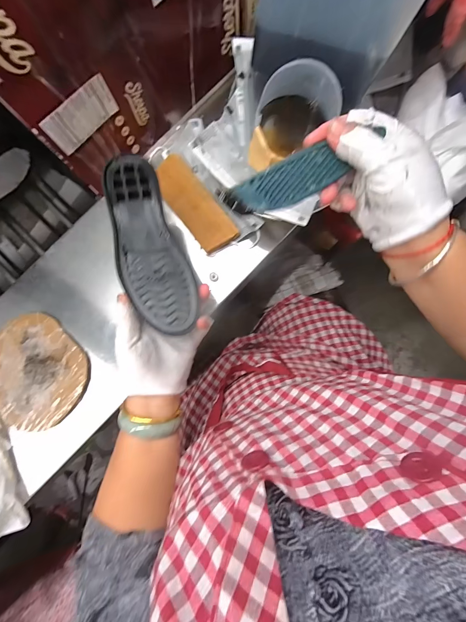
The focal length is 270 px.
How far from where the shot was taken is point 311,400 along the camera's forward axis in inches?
11.09

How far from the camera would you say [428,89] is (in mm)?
345

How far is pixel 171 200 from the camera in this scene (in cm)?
39.2

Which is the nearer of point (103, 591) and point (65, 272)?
point (103, 591)

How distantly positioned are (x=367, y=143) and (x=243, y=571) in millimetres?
294

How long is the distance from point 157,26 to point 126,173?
0.15 metres

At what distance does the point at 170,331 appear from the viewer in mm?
286

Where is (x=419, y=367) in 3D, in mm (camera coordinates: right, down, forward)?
(760, 230, 1111)

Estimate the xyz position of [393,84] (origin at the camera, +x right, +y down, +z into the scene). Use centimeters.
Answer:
(20.3, -28.8, 34.7)

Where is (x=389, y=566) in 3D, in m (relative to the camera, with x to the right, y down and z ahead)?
(0.095, 0.154, 0.165)

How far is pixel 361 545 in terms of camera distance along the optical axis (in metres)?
0.18

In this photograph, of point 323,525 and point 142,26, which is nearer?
point 323,525

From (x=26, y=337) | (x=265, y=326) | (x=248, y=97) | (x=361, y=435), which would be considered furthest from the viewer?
(x=265, y=326)

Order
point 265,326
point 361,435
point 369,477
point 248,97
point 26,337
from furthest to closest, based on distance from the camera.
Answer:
point 265,326 → point 26,337 → point 248,97 → point 361,435 → point 369,477

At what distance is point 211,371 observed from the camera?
1.536 ft

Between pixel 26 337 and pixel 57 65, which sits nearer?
pixel 57 65

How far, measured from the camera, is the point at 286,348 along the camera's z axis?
1.599 feet

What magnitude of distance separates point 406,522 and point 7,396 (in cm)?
47.2

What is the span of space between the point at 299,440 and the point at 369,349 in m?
0.30

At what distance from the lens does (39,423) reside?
376 mm

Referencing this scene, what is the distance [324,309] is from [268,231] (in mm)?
168

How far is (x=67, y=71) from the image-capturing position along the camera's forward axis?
0.831 ft

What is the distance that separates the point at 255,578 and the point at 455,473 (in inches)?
5.62
